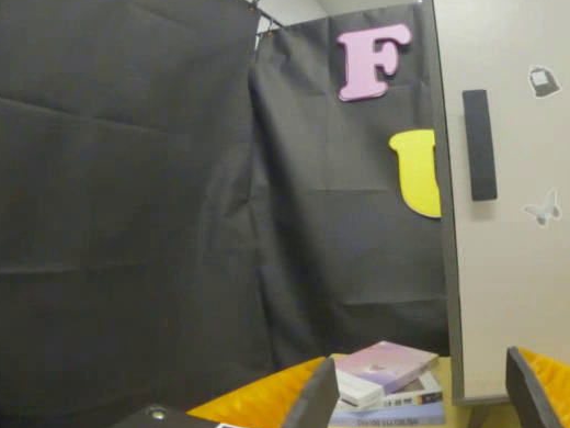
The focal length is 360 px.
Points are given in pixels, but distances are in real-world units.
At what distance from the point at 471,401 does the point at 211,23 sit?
1.475 metres

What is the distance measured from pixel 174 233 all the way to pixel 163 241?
5.1cm

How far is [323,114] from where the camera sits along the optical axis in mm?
1258

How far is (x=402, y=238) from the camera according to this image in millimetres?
1041

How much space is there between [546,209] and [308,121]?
102.7 centimetres

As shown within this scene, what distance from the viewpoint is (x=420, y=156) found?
106.4cm

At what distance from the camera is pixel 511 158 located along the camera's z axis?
0.366m

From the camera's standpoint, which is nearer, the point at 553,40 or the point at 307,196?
the point at 553,40

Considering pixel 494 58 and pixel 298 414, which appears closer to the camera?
pixel 298 414

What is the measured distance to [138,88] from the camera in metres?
0.914

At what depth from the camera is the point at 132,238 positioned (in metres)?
0.885

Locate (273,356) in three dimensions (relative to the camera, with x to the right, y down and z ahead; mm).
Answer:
(-83, 595, 1226)

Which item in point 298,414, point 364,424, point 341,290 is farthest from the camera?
point 341,290

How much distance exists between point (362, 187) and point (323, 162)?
174 millimetres

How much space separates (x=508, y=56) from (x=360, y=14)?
118.3cm

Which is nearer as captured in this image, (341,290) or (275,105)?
(341,290)

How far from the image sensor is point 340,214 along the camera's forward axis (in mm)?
1144

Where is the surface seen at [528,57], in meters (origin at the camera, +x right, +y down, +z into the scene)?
(0.314, -0.242, 0.341)

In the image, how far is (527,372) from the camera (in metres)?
0.102

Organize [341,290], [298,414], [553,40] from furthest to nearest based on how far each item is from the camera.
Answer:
[341,290] → [553,40] → [298,414]

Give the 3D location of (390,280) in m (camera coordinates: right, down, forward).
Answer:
(0.317, 0.241, 1.043)

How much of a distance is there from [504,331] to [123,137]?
97.8 centimetres

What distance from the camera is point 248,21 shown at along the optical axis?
4.459 feet
